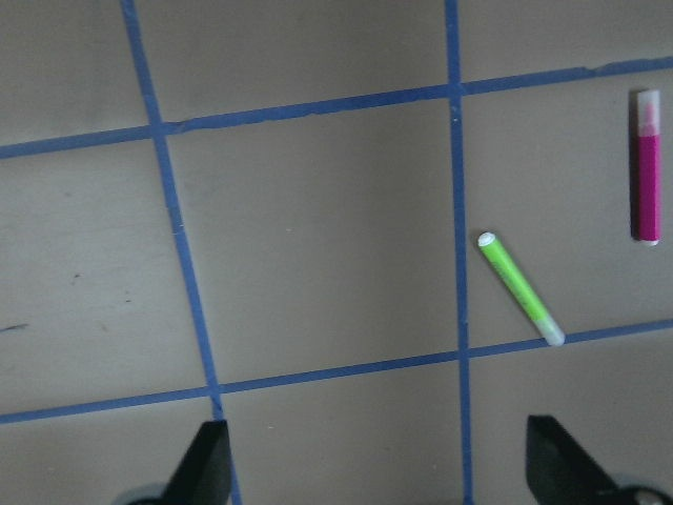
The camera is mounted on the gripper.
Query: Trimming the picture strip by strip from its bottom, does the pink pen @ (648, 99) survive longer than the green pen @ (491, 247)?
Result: Yes
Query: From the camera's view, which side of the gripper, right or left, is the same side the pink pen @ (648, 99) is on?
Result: Right
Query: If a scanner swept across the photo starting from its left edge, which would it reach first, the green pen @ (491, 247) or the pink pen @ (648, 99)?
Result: The green pen
